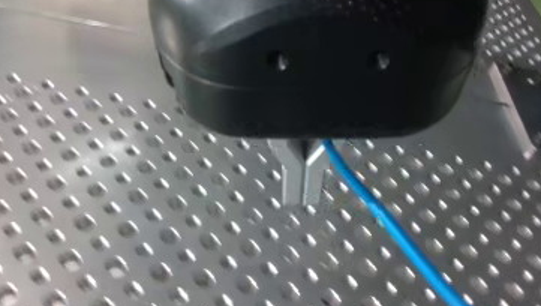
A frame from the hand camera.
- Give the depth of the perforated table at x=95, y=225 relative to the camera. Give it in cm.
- It's 22 cm away.
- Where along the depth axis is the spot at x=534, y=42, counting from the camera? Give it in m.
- Roughly 0.43 m from the viewpoint.
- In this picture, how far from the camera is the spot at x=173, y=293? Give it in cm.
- Roughly 20 cm.
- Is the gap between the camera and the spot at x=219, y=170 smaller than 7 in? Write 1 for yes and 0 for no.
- 0
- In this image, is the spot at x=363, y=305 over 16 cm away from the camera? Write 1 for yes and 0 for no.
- 1
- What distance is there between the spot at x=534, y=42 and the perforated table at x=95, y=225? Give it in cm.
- Around 41 cm, point to point.
